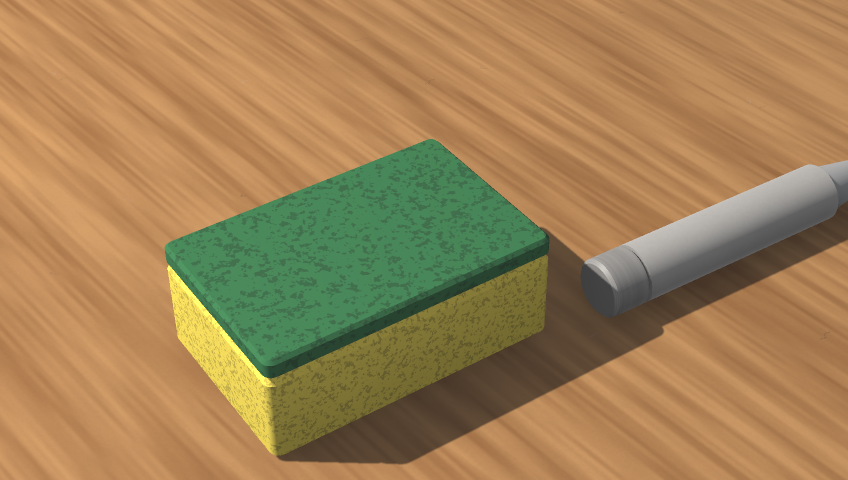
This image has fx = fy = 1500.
What is the depth separation between pixel (255, 421) and pixel (560, 237), the farther of the two (cm)? Answer in a sentence.
Behind pixel (255, 421), at a greater camera distance, sits pixel (560, 237), by 6.8 cm.
Does the sponge at (356, 292) fall at a range of less than 90 cm from the camera? Return a boolean.
True
Tell me the distance from the viewpoint to pixel (499, 326). (Unit: cm) Tell me briefly.
From the lens, pixel (499, 326) is about 39.9 cm away.
Give me the depth of pixel (735, 431). (Unit: cm) Tell me briefly.
The image puts pixel (735, 431) at a depth of 38.4 cm.
